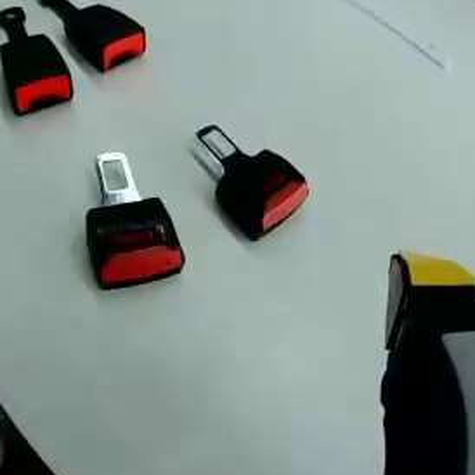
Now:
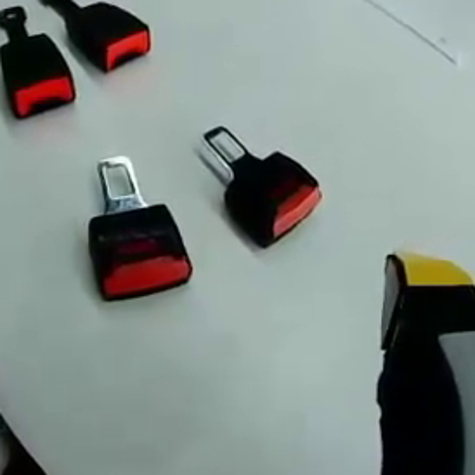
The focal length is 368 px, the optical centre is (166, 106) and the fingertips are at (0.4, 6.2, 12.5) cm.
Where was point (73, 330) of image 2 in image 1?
[71, 319]
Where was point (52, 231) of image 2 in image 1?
[50, 224]
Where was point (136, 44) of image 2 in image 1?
[132, 45]
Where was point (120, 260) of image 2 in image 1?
[116, 249]
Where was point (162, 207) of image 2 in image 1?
[156, 200]
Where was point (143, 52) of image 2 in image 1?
[138, 53]
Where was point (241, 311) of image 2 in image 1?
[233, 301]
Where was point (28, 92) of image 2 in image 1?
[28, 90]
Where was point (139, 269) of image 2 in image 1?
[134, 258]
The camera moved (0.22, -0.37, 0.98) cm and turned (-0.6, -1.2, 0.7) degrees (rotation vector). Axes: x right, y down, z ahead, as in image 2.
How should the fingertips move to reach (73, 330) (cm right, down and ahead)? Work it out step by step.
Match in image 1: (71, 319)
Lens distortion: too large to triangulate
Depth by eye ~ 16.4 cm
Right of the camera ~ -4.9 cm
Down from the camera ~ 11.8 cm
From the fingertips = (right, down, depth) - fingertips = (-4.9, 11.8, 16.4) - (0.4, 6.2, 12.5) = (-5.3, 5.6, 3.9) cm
Would the fingertips close on that exact spot? no
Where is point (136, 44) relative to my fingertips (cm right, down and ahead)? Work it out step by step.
Match in image 1: (132, 45)
Lens distortion: small
With the camera's turn undone = (132, 45) rotated by (0.6, 1.2, -0.7) degrees = (139, 42)
Disparity in x = 139 - 136 = 3 px, too small to triangulate
Depth by eye ~ 31.2 cm
Right of the camera ~ -2.6 cm
Down from the camera ~ -5.4 cm
From the fingertips = (right, down, depth) - fingertips = (-2.6, -5.4, 31.2) - (0.4, 6.2, 12.5) = (-3.0, -11.6, 18.7) cm
Would the fingertips close on that exact spot? no
